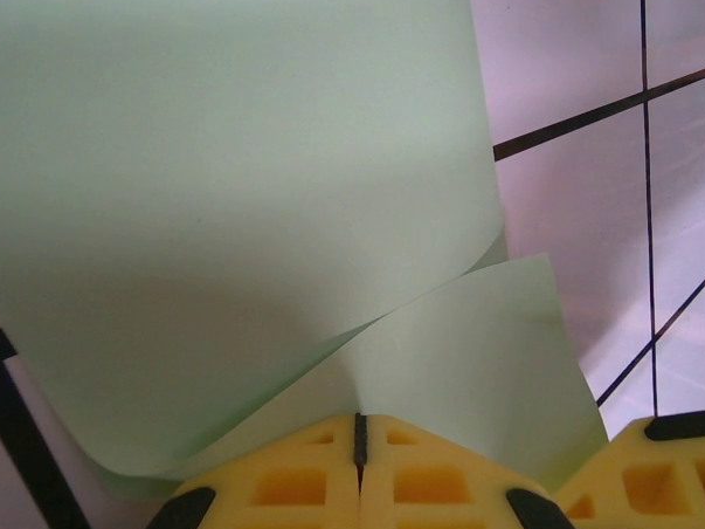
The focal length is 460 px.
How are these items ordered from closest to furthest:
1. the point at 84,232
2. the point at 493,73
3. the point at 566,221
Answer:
the point at 84,232
the point at 493,73
the point at 566,221

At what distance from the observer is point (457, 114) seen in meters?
0.105

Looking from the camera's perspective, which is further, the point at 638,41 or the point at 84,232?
the point at 638,41

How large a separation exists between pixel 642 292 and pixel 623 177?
0.051m

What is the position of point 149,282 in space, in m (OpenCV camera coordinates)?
(-0.030, 0.003, 0.067)

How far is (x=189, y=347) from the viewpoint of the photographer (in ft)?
0.237

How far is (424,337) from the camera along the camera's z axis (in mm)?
104

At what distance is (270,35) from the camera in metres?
0.075

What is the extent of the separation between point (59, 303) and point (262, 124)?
1.57 inches

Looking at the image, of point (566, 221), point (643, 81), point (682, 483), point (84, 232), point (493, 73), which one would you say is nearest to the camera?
point (84, 232)

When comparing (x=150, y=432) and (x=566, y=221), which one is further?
(x=566, y=221)

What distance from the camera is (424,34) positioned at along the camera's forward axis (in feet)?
0.315

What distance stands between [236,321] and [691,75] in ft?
0.707

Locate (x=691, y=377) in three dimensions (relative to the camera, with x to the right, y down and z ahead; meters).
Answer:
(0.174, 0.058, 0.234)

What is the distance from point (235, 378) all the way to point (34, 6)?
0.058 metres

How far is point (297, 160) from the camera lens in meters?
0.081

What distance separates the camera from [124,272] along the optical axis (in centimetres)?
6.5

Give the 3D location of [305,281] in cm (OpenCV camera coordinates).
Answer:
(-0.9, 0.3, 8.4)

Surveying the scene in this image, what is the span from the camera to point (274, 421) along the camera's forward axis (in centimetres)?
8.3

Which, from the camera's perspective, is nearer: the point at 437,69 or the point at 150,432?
the point at 150,432

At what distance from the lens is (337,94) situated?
84mm

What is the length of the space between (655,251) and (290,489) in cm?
17.9
